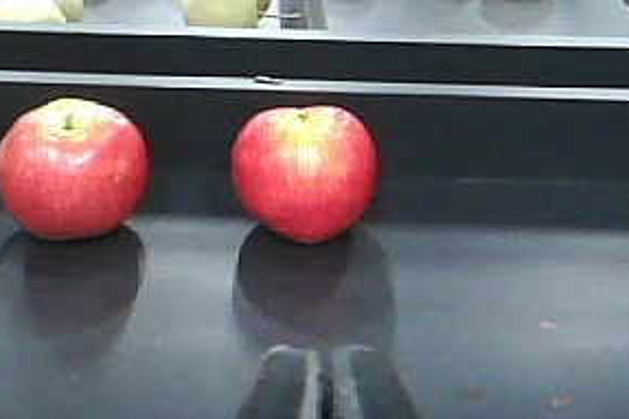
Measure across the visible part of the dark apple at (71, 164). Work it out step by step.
Actual size: about 9.3 cm
Endpoints: (71, 99), (71, 238)
Size in the image = 238 - 99 = 139 px
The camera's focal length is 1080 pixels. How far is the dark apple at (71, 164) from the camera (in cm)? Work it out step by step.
Distance from the camera = focal length * actual size / size in the image = 1080 * 9.3 / 139 = 72.3 cm
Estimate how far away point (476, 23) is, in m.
1.22
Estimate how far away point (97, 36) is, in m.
0.92
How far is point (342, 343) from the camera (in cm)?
63.3
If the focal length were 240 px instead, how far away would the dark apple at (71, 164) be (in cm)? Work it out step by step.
Distance from the camera = focal length * actual size / size in the image = 240 * 9.3 / 139 = 16.1 cm
